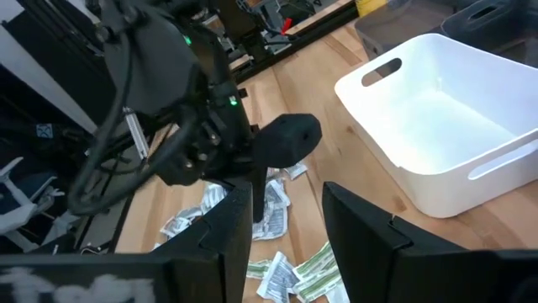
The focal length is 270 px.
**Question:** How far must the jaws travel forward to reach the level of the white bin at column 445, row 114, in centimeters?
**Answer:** 23.4

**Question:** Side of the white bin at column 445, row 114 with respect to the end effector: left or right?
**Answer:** right

